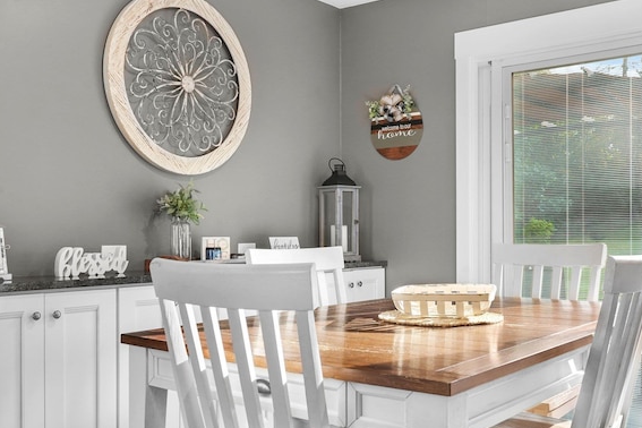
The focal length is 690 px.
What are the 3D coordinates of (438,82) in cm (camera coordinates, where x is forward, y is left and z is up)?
(389, -67, 75)

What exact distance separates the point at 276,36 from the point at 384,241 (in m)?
1.34

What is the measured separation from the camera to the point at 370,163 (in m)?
4.16

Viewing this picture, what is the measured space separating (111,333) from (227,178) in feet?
4.02

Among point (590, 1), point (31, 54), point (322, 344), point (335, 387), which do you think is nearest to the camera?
point (335, 387)

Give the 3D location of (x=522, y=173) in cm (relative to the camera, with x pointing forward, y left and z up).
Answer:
(365, -107, 21)

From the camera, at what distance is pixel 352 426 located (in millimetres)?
1321

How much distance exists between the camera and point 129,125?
9.98 feet

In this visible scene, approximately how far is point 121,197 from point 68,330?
2.67 feet

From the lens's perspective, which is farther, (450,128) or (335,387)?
(450,128)

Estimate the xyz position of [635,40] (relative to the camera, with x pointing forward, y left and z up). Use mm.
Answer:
(3248, -1492, 824)

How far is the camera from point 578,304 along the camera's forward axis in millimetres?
2426

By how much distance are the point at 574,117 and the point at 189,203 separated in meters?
1.96

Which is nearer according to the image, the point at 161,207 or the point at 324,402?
the point at 324,402

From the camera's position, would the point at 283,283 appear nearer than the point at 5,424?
Yes

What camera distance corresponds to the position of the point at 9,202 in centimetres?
266

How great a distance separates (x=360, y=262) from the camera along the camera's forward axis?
12.7 feet

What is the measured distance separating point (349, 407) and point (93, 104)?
2.11m

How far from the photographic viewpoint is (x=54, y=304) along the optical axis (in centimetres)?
235

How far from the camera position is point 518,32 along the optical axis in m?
3.57

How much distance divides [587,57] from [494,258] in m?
1.23

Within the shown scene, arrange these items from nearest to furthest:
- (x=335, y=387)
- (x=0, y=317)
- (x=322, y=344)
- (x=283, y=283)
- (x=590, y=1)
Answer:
(x=283, y=283), (x=335, y=387), (x=322, y=344), (x=0, y=317), (x=590, y=1)

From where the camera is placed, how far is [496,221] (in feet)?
12.2
